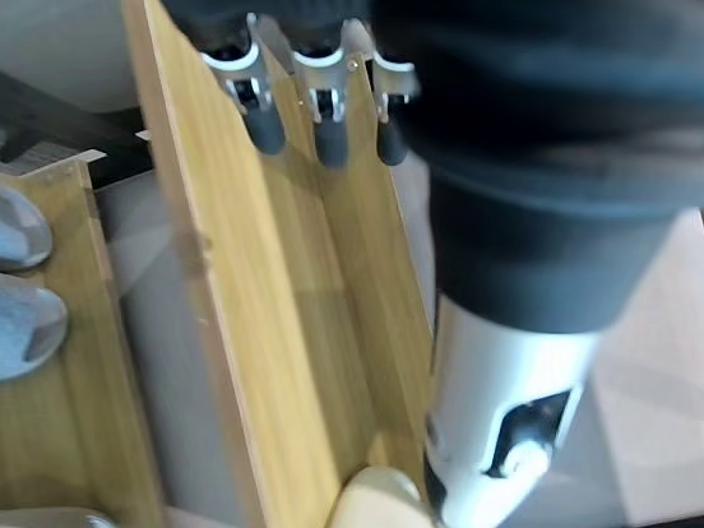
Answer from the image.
Input: how far behind the point at 513,271, depth-wise, is the point at 504,473?
Output: About 1.3in
Input: Distance from the point at 254,26 to the point at 197,24?
Output: About 1.2in
Input: The point at 254,26 or the point at 42,175, farther from camera?
Output: The point at 42,175
